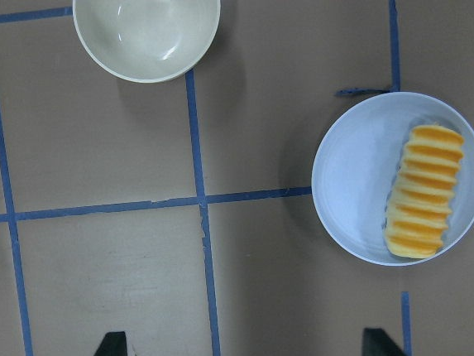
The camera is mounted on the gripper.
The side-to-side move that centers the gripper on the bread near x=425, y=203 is 0.230 m right.
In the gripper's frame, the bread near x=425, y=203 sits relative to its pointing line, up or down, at 0.025 m up.
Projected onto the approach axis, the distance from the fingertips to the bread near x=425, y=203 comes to 0.278 m.
